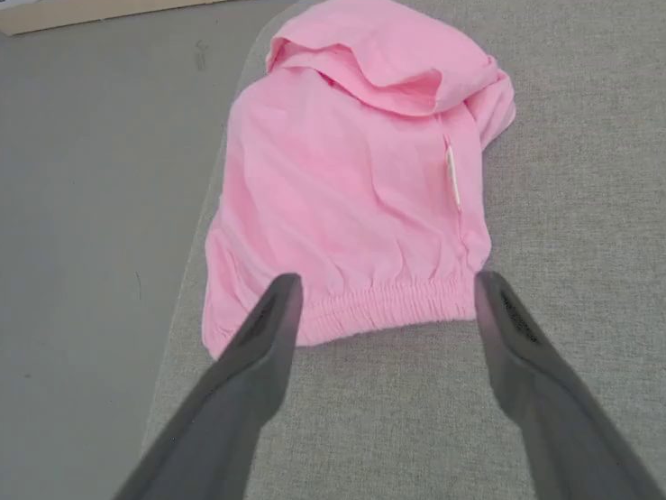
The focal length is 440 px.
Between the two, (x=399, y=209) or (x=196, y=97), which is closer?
(x=399, y=209)

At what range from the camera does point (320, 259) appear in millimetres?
194

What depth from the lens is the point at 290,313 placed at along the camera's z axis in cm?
9.6

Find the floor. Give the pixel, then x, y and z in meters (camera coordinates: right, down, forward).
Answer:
[21,172], at (-0.679, -0.169, 0.995)

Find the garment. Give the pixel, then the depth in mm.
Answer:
(344, 189), 201 mm

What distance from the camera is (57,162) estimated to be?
38.17 inches

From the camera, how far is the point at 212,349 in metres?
0.236

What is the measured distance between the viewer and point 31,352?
2.643ft

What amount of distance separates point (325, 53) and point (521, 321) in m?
0.185

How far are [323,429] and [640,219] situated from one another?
0.605ft

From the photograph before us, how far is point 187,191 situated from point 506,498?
75.9 cm

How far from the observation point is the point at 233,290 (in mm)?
226

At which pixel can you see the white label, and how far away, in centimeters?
(452, 175), 19.3 centimeters

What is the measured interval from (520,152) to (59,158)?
101.9 centimetres

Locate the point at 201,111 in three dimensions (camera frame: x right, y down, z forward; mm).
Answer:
(-257, -273, 883)

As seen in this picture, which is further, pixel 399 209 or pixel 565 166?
pixel 565 166

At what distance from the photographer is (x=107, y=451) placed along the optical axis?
0.689 metres

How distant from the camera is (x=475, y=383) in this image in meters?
0.198

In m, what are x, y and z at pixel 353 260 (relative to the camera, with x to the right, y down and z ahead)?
(0.009, 0.004, 0.192)

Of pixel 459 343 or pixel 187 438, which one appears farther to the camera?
pixel 459 343

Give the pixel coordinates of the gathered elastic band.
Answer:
(371, 307)
